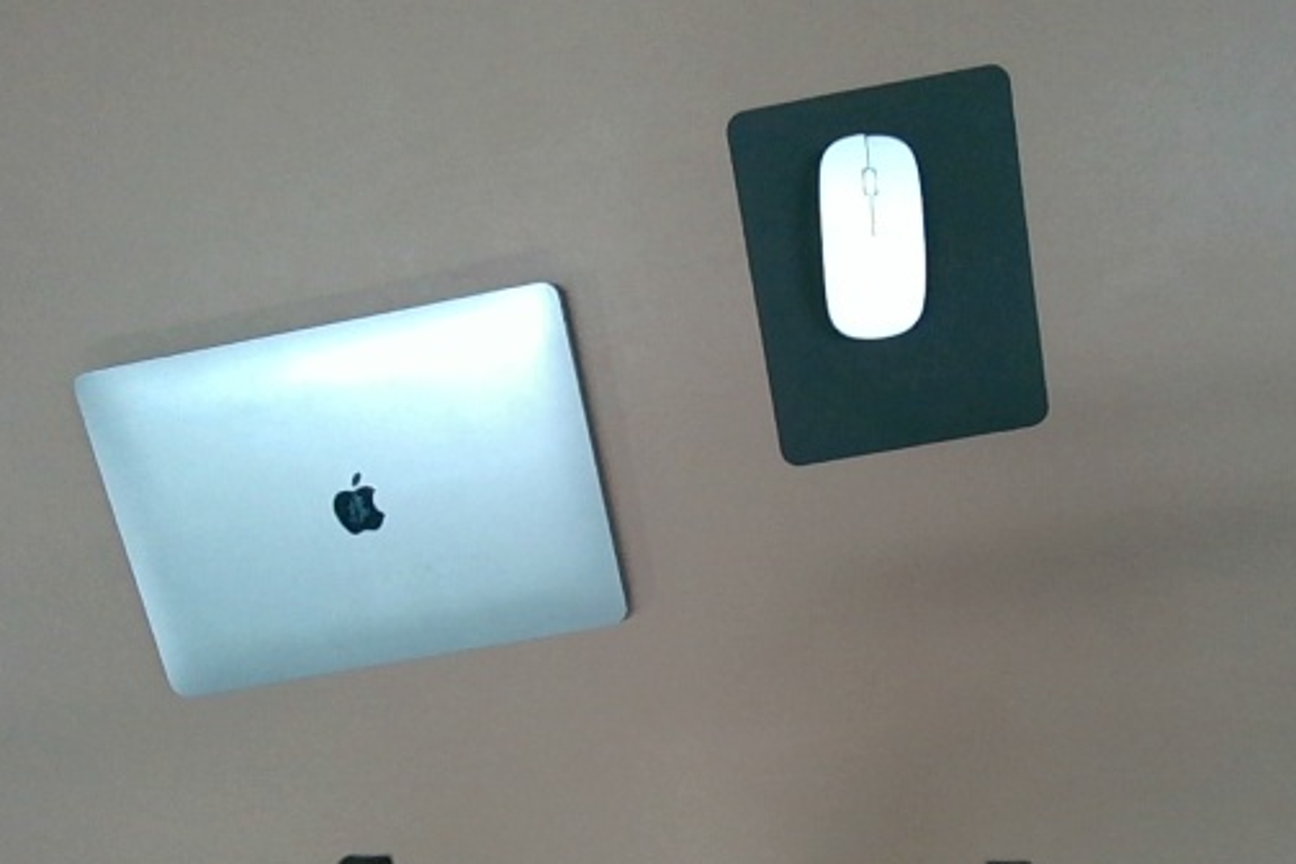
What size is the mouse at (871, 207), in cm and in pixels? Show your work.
Real size: about 11.3 cm
Edge pixels: (867, 133), (879, 339)
Apparent size = sqrt((879 - 867)^2 + (339 - 133)^2) = 206 px
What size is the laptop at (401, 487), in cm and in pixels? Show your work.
Real size: about 30.7 cm
Edge pixels: (124, 542), (593, 449)
Apparent size = sqrt((593 - 124)^2 + (542 - 449)^2) = 478 px
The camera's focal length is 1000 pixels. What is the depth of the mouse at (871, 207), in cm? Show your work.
Distance = focal length * real size / apparent size = 1000 * 11.3 / 206 = 54.9 cm
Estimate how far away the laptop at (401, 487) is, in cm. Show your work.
Distance = focal length * real size / apparent size = 1000 * 30.7 / 478 = 64.2 cm
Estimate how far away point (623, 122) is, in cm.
57.5
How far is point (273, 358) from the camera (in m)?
0.601
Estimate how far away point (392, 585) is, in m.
0.631
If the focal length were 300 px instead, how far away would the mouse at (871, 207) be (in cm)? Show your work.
Distance = focal length * real size / apparent size = 300 * 11.3 / 206 = 16.5 cm
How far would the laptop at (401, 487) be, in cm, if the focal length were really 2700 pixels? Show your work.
Distance = focal length * real size / apparent size = 2700 * 30.7 / 478 = 173.4 cm
